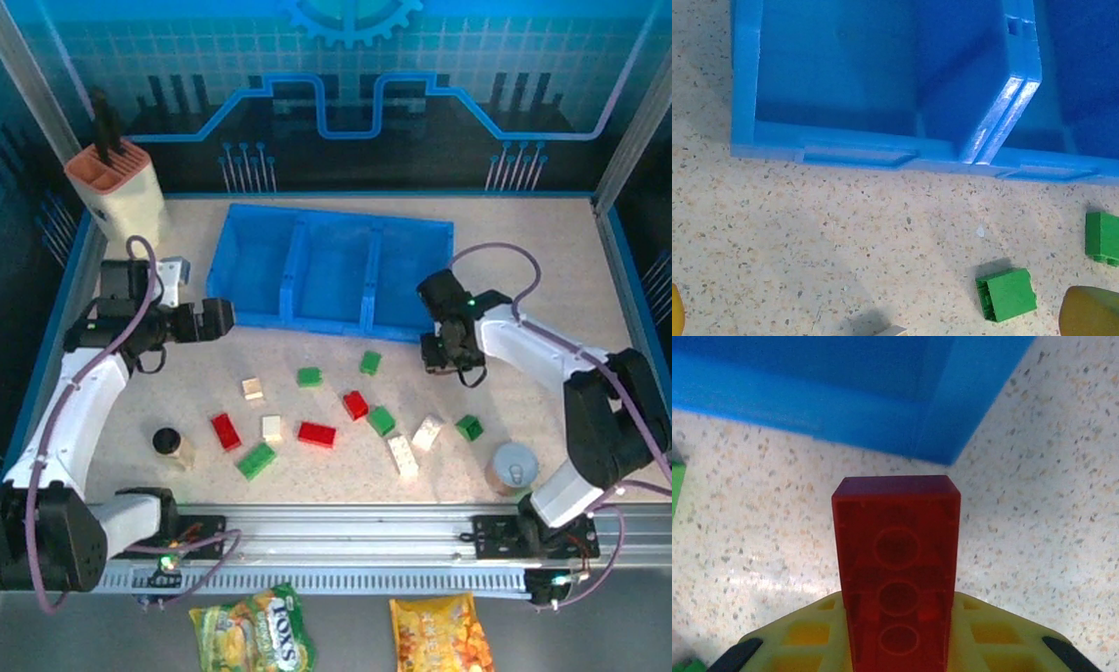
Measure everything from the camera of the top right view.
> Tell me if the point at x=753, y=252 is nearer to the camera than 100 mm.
nope
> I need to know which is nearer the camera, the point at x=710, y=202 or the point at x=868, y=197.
point at x=710, y=202
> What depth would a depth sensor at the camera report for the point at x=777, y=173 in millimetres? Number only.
260
